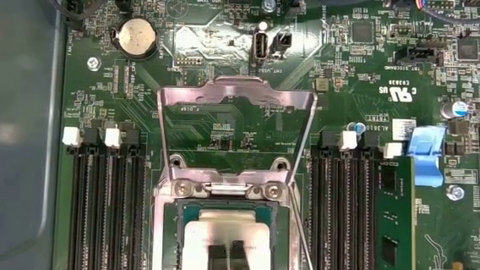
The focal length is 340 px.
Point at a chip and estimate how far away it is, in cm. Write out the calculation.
Position in the image: (362, 29)
Edge pixels: (351, 32), (373, 32)
Span in pixels = 373 - 351 = 22 px
True span ~ 1.2 cm
Distance from the camera = focal length * true span / span in pixels = 340 * 1.2 / 22 = 18.5 cm
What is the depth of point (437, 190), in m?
0.176
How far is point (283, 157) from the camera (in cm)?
17.7
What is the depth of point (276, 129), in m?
0.179
